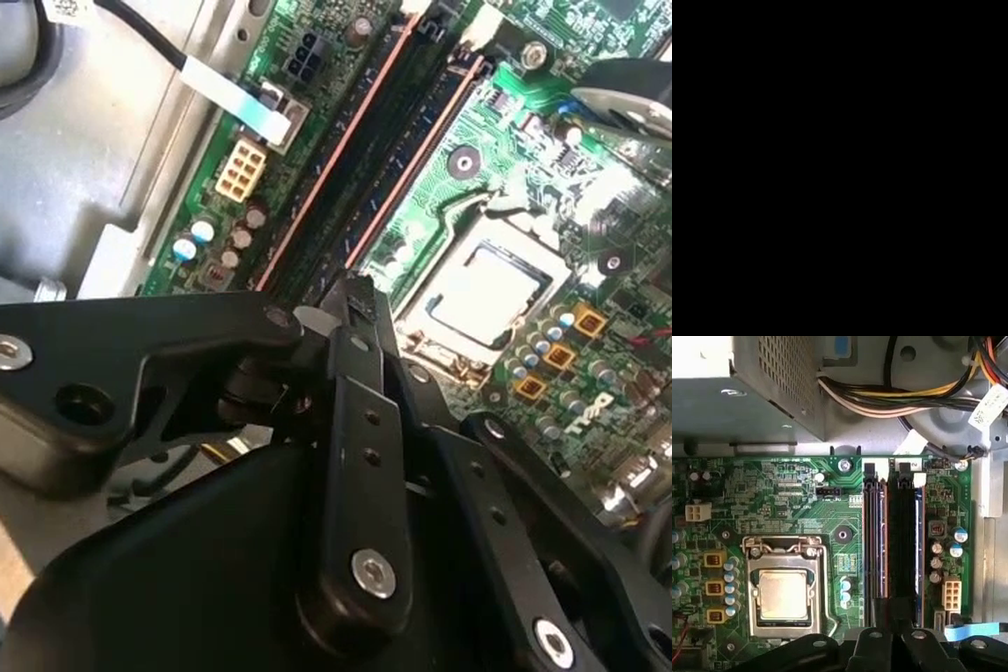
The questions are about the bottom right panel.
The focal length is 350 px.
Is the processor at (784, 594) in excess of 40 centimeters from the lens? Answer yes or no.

No

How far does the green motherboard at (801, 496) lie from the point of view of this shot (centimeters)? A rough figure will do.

22 centimeters

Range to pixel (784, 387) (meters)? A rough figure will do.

0.12 meters

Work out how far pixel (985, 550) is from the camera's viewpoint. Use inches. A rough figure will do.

9 inches

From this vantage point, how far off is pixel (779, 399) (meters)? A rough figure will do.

0.11 meters

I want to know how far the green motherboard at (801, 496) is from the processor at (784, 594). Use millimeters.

62 millimeters

